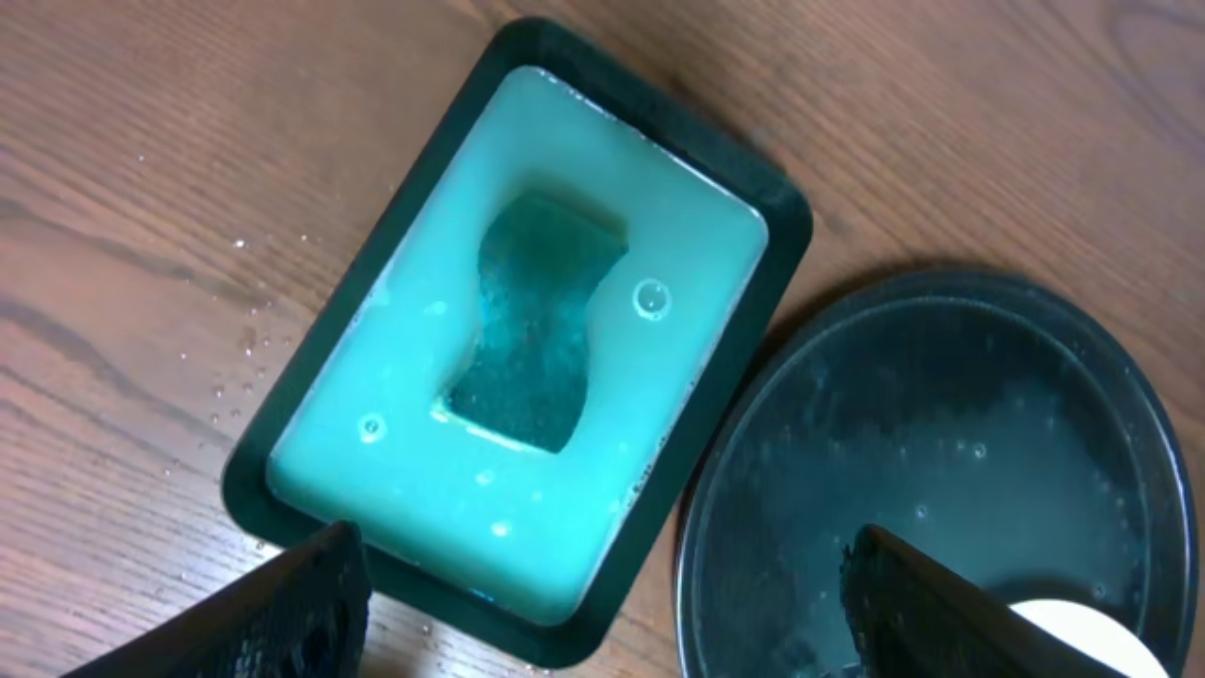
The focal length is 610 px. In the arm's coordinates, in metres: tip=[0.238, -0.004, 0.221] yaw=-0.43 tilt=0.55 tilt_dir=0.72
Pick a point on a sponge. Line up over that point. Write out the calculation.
Sponge: at (537, 322)
Where the gripper would land: (497, 424)
Offset right in the picture ≈ 0.020 m
Offset up in the picture ≈ 0.052 m
Picture right, in the arm's axes = (cos(yaw), sin(yaw)) = (cos(-0.43), sin(-0.43)) = (0.909, -0.417)
Picture up, in the arm's axes = (-sin(yaw), cos(yaw)) = (0.417, 0.909)
Move = offset right × picture right + offset up × picture up = 0.020 × (0.909, -0.417) + 0.052 × (0.417, 0.909) = (0.040, 0.039) m
Target = tip + move = (0.238, -0.004) + (0.040, 0.039) = (0.278, 0.035) m
Length of the move = √(0.040² + 0.039²) = 0.056 m
Lined up before the move (within 0.02 m)? 0.056 ≥ 0.02, so no
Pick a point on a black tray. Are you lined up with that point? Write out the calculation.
Black tray: at (942, 452)
Where the gripper would land: (497, 424)
Offset right in the picture ≈ 0.274 m
Offset up in the picture ≈ -0.022 m
Picture right, in the arm's axes = (cos(yaw), sin(yaw)) = (cos(-0.43), sin(-0.43)) = (0.909, -0.417)
Picture up, in the arm's axes = (-sin(yaw), cos(yaw)) = (0.417, 0.909)
Move = offset right × picture right + offset up × picture up = 0.274 × (0.909, -0.417) + (-0.022) × (0.417, 0.909) = (0.240, -0.134) m
Target = tip + move = (0.238, -0.004) + (0.240, -0.134) = (0.478, -0.138) m
Length of the move = √(0.240² + (-0.134)²) = 0.275 m
Lined up (within 0.02 m)? 0.275 ≥ 0.02, so no
